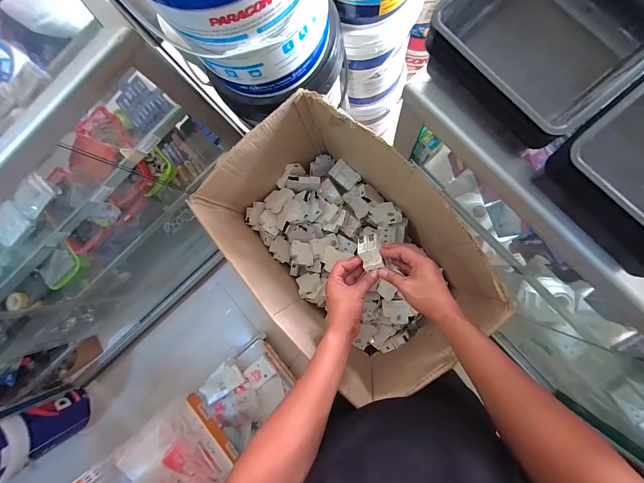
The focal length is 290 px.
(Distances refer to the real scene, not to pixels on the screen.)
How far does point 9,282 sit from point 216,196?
22.46 inches

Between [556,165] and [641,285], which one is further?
[641,285]

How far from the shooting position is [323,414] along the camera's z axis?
413 mm

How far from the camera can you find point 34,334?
39.42 inches

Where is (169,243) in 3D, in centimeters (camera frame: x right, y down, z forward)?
(-60.3, 0.6, 112.8)

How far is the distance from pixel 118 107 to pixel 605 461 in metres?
1.219

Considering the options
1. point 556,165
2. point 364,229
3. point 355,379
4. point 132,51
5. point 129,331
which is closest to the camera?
point 556,165

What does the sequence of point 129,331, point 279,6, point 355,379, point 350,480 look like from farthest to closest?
point 129,331
point 355,379
point 279,6
point 350,480

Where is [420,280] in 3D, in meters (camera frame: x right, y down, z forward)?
(0.159, 0.064, 0.462)

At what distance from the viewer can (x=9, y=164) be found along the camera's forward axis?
44.1 centimetres

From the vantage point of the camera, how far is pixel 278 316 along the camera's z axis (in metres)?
0.539

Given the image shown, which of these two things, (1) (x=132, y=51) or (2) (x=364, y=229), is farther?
(2) (x=364, y=229)

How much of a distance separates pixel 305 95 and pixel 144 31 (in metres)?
0.263

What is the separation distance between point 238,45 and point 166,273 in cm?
111.5

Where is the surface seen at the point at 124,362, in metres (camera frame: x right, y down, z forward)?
(-1.176, 0.721, 1.705)

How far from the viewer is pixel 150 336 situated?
1738 mm

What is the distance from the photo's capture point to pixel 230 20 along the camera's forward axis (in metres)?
0.373

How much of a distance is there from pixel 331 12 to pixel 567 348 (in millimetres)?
932

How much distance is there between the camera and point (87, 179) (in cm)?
84.3

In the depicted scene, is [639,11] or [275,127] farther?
[275,127]

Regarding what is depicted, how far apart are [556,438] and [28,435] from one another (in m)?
2.097

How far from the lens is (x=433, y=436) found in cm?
31.9

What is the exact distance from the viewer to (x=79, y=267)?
87.6 cm
